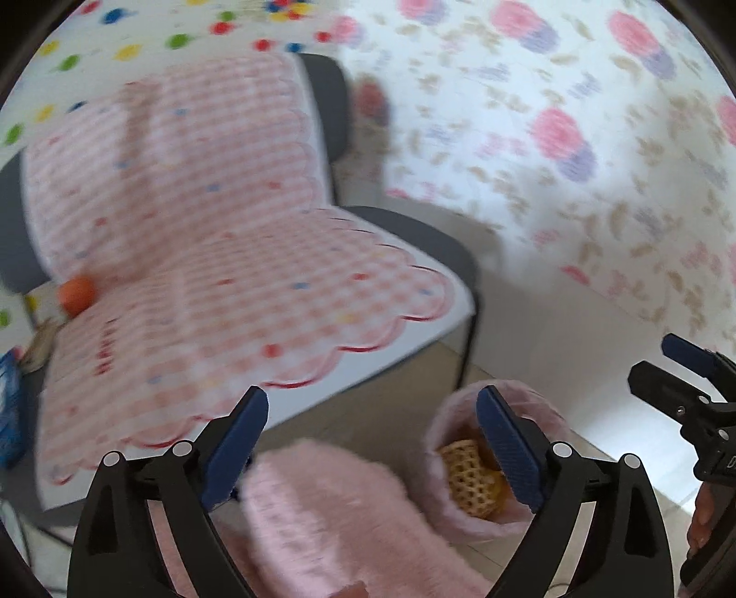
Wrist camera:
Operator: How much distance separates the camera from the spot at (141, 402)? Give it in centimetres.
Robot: Around 18.6 cm.
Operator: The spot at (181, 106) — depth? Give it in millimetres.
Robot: I'd estimate 295 mm.
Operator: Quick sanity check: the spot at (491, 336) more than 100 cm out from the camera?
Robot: no
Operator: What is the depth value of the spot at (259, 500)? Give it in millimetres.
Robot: It's roughly 165 mm from the lens.
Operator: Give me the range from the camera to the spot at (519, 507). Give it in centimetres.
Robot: Its depth is about 33.8 cm.
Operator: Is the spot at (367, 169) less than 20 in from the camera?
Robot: no
